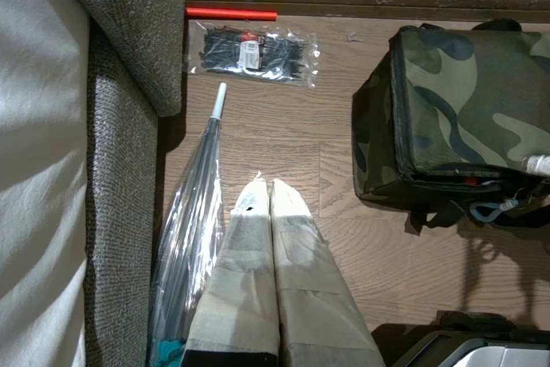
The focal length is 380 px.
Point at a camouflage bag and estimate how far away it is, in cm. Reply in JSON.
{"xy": [477, 99], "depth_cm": 47.0}
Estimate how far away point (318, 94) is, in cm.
66.8
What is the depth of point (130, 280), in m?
0.414
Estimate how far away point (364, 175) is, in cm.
59.5
